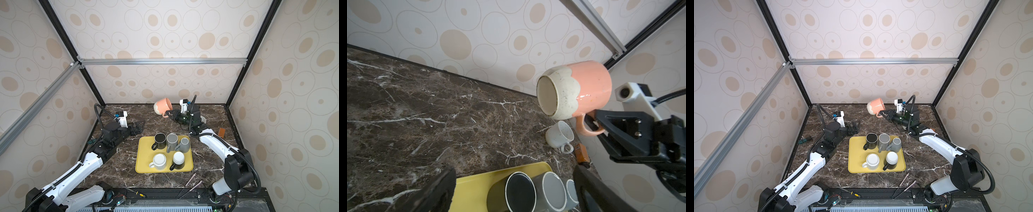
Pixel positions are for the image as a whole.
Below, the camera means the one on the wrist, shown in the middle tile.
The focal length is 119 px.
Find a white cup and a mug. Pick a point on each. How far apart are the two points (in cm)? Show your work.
White cup: at (559, 134), depth ≈ 48.1 cm
Mug: at (585, 88), depth ≈ 17.2 cm
Difference across the image ≈ 15.5 cm
Depth difference = 48.1 - 17.2 = 30.9 cm
Distance = sqrt(difference across the image^2 + depth difference^2) = sqrt(15.5^2 + 30.9^2) = 34.6 cm
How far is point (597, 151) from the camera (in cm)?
69.2
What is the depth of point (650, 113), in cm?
20.6
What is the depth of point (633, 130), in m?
0.189
